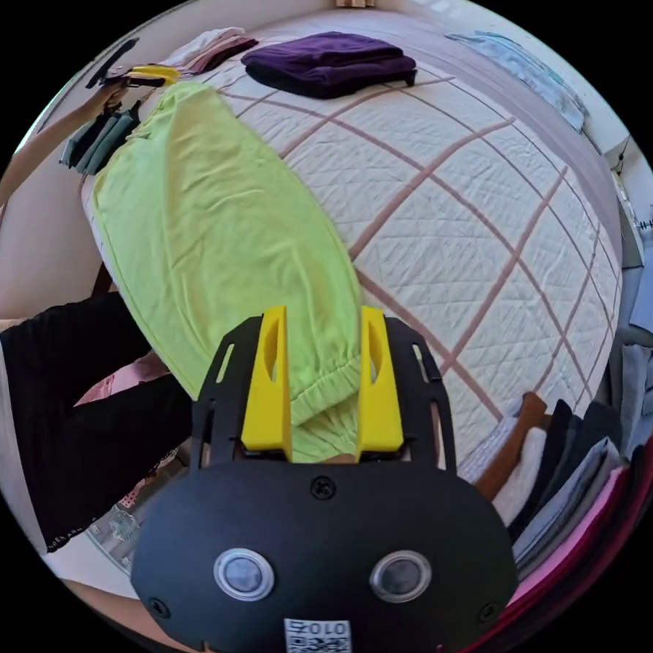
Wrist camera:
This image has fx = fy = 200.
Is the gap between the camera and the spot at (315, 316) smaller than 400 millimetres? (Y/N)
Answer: Y
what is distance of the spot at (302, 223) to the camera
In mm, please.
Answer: 195 millimetres
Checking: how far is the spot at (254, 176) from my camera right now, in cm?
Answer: 20.3 centimetres
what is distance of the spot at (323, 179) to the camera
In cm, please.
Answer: 19.8 centimetres
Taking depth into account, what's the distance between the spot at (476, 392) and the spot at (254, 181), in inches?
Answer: 14.0 inches
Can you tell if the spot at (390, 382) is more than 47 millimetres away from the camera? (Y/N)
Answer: Y
